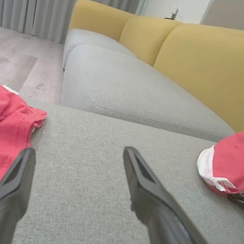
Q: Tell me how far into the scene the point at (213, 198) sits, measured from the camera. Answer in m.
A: 0.300 metres
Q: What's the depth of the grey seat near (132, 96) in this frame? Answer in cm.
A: 70.5 centimetres
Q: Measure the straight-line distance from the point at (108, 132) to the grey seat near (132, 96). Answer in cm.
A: 34.9 centimetres
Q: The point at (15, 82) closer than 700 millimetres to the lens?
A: no
